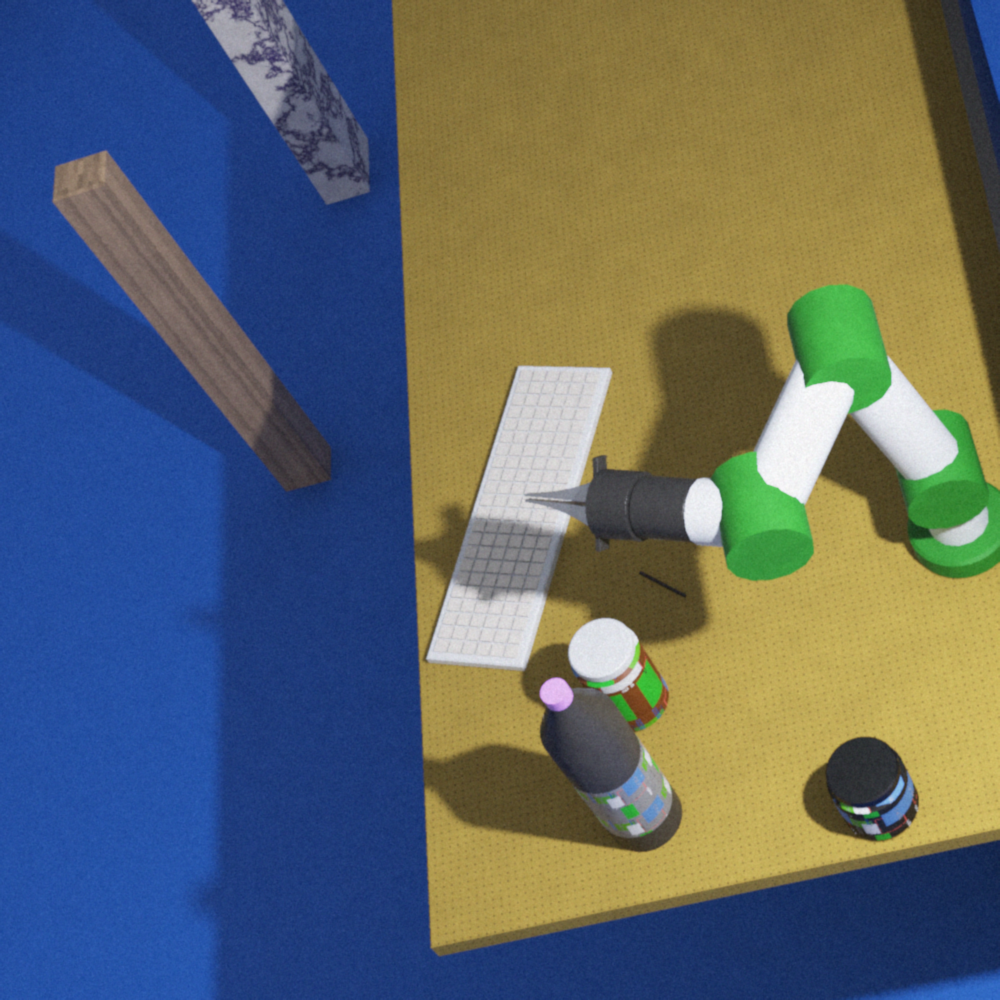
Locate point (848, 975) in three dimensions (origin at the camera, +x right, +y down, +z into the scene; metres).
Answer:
(0.487, 0.665, 3.265)

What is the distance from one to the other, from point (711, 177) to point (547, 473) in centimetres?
49.4

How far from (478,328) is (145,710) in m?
1.17

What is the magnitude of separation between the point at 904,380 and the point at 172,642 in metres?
1.89

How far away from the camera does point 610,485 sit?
2.44 meters

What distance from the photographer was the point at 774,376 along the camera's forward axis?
2.91 meters

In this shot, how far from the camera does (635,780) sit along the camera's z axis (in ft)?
8.24

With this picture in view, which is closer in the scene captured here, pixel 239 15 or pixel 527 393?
pixel 527 393

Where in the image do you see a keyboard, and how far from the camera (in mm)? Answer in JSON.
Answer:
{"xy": [513, 528], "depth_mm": 2916}

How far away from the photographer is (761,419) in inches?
113.62

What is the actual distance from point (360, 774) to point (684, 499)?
1.47 m

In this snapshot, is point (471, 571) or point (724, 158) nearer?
point (471, 571)

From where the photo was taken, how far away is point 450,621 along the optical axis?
9.419 ft

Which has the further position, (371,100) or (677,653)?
(371,100)

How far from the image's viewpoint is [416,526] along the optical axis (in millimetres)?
2991

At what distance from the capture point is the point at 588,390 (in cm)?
298.6

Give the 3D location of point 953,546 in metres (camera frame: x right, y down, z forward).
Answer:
(0.515, 0.053, 2.652)

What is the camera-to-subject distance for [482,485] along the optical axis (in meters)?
2.97
